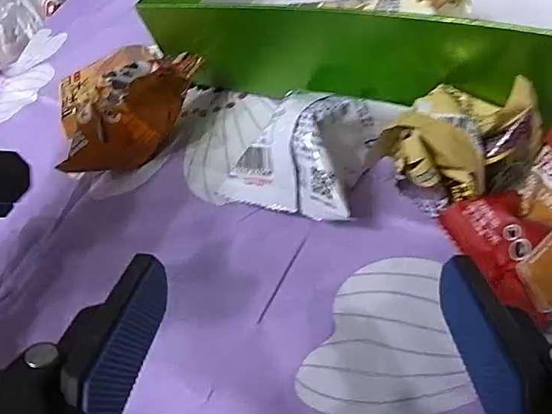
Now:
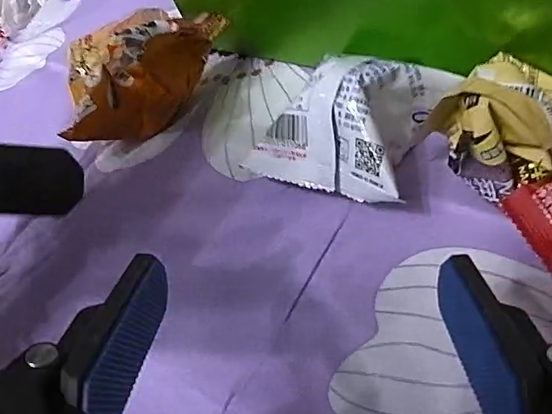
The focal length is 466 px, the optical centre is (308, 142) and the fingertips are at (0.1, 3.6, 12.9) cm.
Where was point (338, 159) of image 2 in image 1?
[298, 185]
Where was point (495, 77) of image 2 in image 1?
[431, 109]
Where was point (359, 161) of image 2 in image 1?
[315, 186]
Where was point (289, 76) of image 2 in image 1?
[260, 108]
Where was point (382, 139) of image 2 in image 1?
[335, 166]
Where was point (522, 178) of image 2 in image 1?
[456, 197]
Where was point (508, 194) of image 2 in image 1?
[444, 210]
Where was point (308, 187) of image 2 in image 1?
[274, 209]
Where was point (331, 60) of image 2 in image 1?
[292, 97]
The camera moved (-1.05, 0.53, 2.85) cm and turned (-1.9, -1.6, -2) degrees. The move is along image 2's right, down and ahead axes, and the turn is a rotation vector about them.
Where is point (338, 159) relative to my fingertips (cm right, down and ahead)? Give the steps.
Same point in image 1: (298, 185)
Lens distortion: small
With the camera's turn undone = (298, 185) rotated by (1.9, 1.6, 2) degrees = (310, 169)
Disparity in x = 310 - 338 = -28 px
Pixels from centre = 310 - 308 = 2 px
Depth = (focal length * move right - pixels from centre * move ahead) / disparity = (466 * (-1.05) - 2 * 2.85) / (-28) = (-489.3 - 5.7) / (-28) = -495 / (-28) = 17.7 cm
Right of the camera = (x - centre x) * depth / focal length = (338 - 308) * 17.7 / 466 = 1.1 cm
Down from the camera = (y - centre y) * depth / focal length = (159 - 142) * 17.7 / 466 = 0.6 cm
From the fingertips = (right, down, depth) - fingertips = (1.1, 0.6, 17.7) - (0.1, 3.6, 12.9) = (1.0, -3.0, 4.8) cm
Between the fingers? no
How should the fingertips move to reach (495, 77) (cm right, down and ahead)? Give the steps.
Same point in image 1: (431, 109)
Lens distortion: too large to triangulate
Depth by eye: about 15.8 cm
Right of the camera: about 6.8 cm
Down from the camera: about -2.3 cm
From the fingertips = (right, down, depth) - fingertips = (6.8, -2.3, 15.8) - (0.1, 3.6, 12.9) = (6.7, -5.9, 2.9) cm
Between the fingers? no
